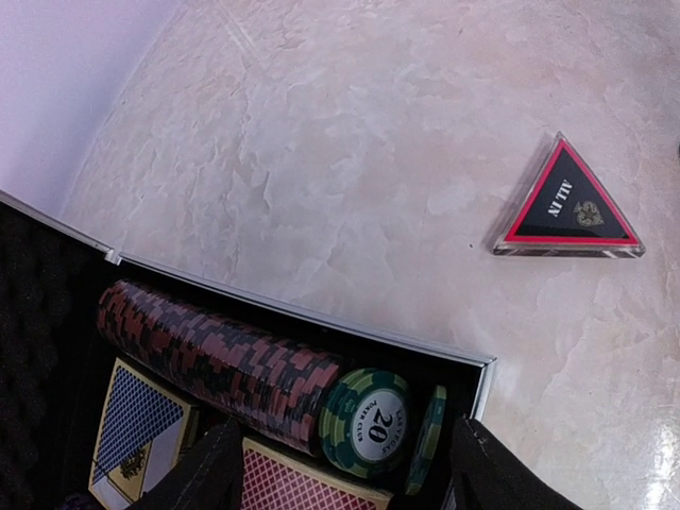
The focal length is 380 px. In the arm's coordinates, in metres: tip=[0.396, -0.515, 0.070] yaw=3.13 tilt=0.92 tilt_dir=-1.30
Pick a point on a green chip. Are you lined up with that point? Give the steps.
Green chip: at (430, 429)
Where the gripper would land if lowered straight down: (373, 434)
Gap right in the image ≈ 0.020 m
Gap up in the image ≈ 0.000 m
Image right, in the arm's axes = (cos(yaw), sin(yaw)) = (cos(3.13), sin(3.13)) = (-1.000, 0.012)
Image up, in the arm's axes = (-sin(yaw), cos(yaw)) = (-0.012, -1.000)
Move = gap right × image right + gap up × image up = 0.020 × (-1.000, 0.012) + 0.000 × (-0.012, -1.000) = (-0.020, 0.000) m
New position = tip + move = (0.396, -0.515) + (-0.020, 0.000) = (0.376, -0.515) m
Length of the move = √((-0.020)² + 0.000²) = 0.02000 m
Lined up (within 0.02 m)? 0.02000 ≥ 0.02, so no
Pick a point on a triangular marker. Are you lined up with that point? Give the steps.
Triangular marker: at (567, 217)
Where the gripper would land if lowered straight down: (373, 434)
Gap right in the image ≈ 0.084 m
Gap up in the image ≈ 0.076 m
Image right, in the arm's axes = (cos(yaw), sin(yaw)) = (cos(3.13), sin(3.13)) = (-1.000, 0.012)
Image up, in the arm's axes = (-sin(yaw), cos(yaw)) = (-0.012, -1.000)
Move = gap right × image right + gap up × image up = 0.084 × (-1.000, 0.012) + 0.076 × (-0.012, -1.000) = (-0.085, -0.075) m
New position = tip + move = (0.396, -0.515) + (-0.085, -0.075) = (0.311, -0.590) m
Length of the move = √((-0.085)² + (-0.075)²) = 0.113 m
Lined up (within 0.02 m)? 0.113 ≥ 0.02, so no
